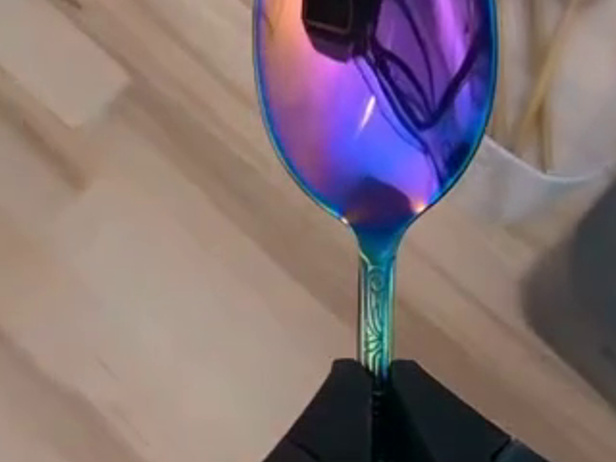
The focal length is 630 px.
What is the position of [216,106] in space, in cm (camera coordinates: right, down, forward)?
(-4.7, -6.3, 32.9)

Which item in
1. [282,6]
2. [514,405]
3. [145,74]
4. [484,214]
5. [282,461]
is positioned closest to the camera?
[282,461]

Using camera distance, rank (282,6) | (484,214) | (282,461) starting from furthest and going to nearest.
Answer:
(484,214) > (282,6) > (282,461)

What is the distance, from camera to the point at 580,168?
1.031 feet

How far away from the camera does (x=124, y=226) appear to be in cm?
31.2

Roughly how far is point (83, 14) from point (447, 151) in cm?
29.6

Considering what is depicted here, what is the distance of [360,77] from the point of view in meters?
0.11

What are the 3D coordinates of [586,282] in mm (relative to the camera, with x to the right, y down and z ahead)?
(134, 25, 297)

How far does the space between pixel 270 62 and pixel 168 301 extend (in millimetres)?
209

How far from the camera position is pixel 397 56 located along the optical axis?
106 millimetres

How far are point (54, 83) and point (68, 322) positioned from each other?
12.6 centimetres

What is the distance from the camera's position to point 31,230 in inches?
12.30

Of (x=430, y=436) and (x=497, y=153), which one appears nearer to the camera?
(x=430, y=436)

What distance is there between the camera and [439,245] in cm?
30.4

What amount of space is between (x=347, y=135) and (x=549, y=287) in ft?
0.73

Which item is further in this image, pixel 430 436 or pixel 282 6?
pixel 282 6

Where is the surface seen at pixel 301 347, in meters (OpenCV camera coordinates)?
(-0.003, 0.055, 0.292)

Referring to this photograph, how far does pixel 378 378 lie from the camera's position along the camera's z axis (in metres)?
0.10

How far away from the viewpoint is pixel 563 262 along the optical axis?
30.0cm

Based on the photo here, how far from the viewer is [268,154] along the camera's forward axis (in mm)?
321

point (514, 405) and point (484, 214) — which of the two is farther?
point (484, 214)

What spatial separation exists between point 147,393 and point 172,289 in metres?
0.05

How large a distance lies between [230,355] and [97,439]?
7.1 centimetres
